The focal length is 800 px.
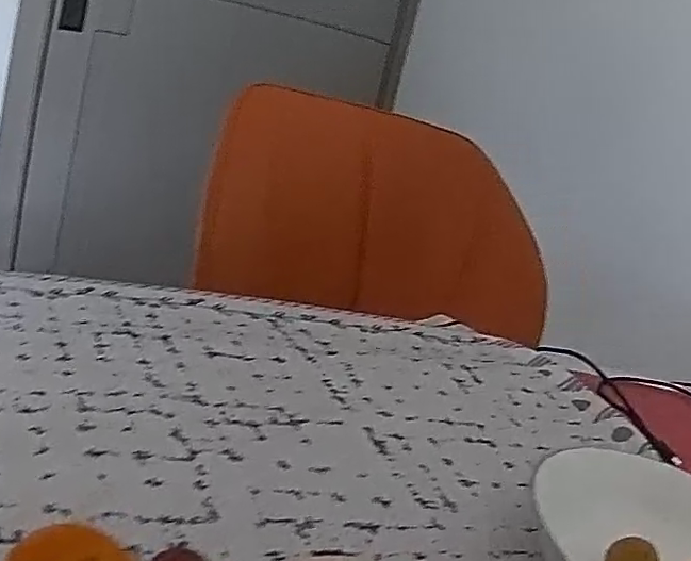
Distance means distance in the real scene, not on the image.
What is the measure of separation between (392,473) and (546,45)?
1256mm

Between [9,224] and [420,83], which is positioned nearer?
[9,224]

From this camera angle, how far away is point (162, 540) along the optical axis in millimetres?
280

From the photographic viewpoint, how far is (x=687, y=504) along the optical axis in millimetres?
405

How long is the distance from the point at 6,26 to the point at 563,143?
3.640ft

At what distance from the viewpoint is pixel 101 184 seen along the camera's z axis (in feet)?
5.535

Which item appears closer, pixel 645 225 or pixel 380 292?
pixel 380 292

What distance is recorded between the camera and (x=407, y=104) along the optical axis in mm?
1869

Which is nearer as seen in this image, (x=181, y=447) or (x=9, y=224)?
(x=181, y=447)

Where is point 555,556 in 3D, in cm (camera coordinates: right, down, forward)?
(8.7, 10.4, 29.6)

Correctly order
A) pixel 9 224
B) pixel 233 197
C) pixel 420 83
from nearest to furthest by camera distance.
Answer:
pixel 233 197, pixel 9 224, pixel 420 83

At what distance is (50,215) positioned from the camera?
5.440 feet

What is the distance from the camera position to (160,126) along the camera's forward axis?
170.4 centimetres

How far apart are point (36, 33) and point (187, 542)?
4.908 ft

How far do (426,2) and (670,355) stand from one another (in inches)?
41.91

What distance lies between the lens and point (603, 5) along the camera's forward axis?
1.323m

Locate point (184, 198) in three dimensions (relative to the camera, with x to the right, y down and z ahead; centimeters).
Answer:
(-35.7, -19.1, 178.6)

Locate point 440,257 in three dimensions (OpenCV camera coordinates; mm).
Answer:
(115, -31, 965)

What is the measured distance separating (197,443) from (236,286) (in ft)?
1.359

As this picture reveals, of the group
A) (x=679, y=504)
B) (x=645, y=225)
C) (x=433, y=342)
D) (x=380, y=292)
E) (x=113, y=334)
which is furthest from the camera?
(x=645, y=225)

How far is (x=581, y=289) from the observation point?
1.322 meters

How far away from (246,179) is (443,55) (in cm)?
111.1

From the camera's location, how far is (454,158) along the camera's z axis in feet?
3.255
